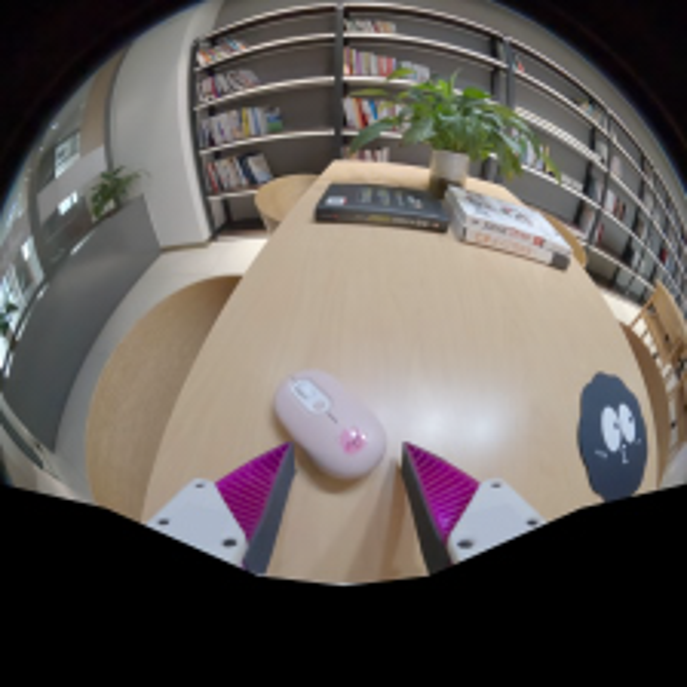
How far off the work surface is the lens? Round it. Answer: About 21 centimetres
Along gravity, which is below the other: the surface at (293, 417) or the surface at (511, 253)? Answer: The surface at (511, 253)
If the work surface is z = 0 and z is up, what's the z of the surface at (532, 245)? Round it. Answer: About 3 centimetres
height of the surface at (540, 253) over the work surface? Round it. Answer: About 2 centimetres
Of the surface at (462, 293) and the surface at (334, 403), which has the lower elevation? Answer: The surface at (462, 293)
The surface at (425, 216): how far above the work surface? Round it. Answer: About 3 centimetres
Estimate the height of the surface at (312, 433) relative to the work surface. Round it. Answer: About 3 centimetres
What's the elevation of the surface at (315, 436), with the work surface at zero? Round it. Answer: About 3 centimetres
